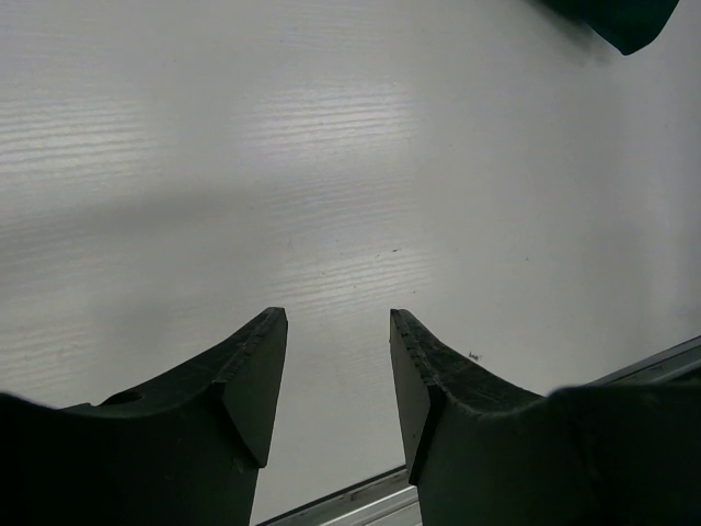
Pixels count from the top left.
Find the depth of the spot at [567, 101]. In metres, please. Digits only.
0.342
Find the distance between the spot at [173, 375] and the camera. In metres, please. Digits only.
0.088
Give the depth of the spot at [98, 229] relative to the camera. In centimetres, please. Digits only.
22.1
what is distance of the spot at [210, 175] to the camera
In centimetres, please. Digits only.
24.0
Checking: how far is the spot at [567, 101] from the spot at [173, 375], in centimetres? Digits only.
36.5
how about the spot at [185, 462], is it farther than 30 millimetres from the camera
Yes
